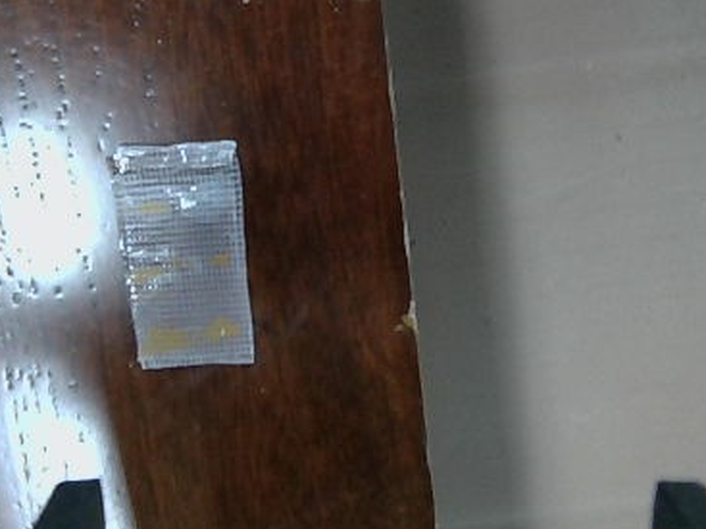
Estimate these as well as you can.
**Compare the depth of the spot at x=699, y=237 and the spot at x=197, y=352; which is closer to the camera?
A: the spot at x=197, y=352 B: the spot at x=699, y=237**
A: the spot at x=197, y=352

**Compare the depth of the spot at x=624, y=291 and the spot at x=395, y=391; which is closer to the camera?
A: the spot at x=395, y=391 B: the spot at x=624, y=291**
A: the spot at x=395, y=391

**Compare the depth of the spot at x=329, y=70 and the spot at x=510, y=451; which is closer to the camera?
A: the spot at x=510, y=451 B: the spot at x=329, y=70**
B: the spot at x=329, y=70

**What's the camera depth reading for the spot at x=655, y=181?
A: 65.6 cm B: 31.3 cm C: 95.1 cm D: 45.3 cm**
D: 45.3 cm

